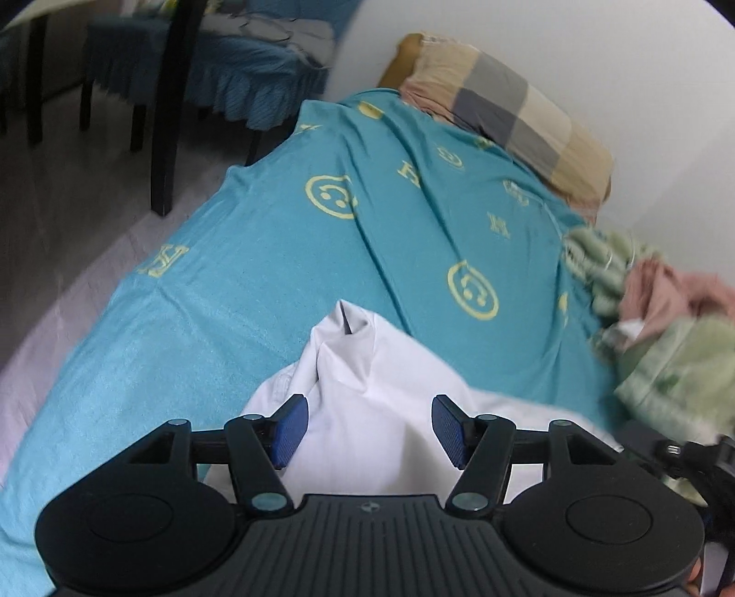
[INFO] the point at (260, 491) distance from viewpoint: 6 cm.
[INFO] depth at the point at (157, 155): 60 cm.
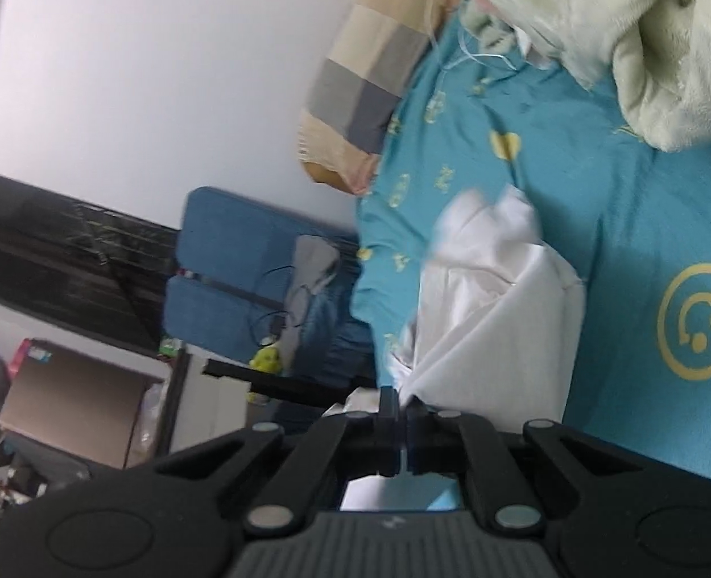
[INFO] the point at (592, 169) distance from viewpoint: 35 cm.
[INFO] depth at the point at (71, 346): 195 cm.
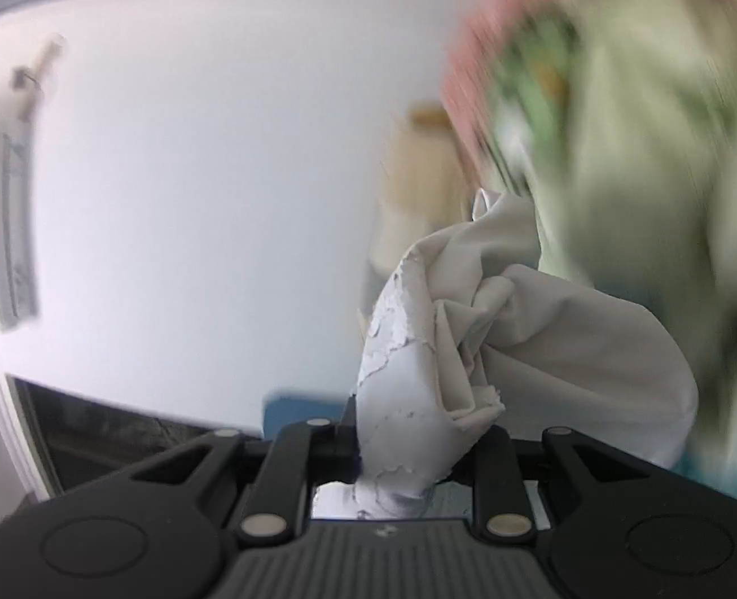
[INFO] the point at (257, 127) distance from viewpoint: 121 cm.
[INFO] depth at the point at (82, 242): 129 cm.
